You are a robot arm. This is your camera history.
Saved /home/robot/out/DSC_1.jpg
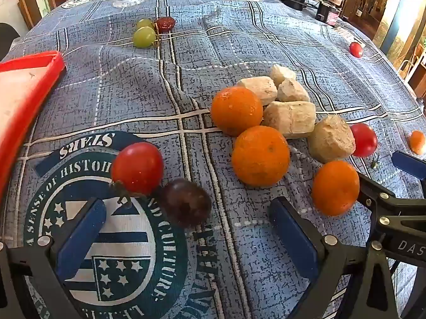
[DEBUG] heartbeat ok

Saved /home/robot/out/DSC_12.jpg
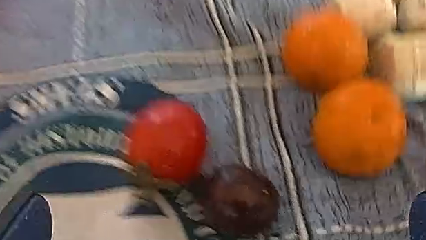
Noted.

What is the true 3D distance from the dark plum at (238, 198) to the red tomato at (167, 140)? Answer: Approx. 3 cm
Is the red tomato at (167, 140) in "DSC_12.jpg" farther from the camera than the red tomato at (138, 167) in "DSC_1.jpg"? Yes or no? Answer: Yes
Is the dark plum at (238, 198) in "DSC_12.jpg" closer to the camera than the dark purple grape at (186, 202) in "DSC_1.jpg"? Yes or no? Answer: No
